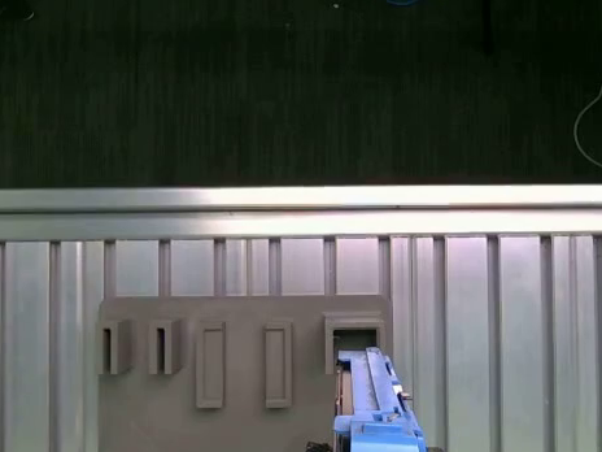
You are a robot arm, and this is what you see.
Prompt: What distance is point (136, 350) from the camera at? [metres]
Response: 0.364 metres

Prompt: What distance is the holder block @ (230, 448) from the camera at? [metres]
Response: 0.358 metres

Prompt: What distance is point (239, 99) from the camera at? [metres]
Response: 1.213 metres

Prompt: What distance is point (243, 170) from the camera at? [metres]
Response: 1.199 metres

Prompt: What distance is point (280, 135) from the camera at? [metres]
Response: 1.202 metres

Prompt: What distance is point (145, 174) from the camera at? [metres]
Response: 1.211 metres

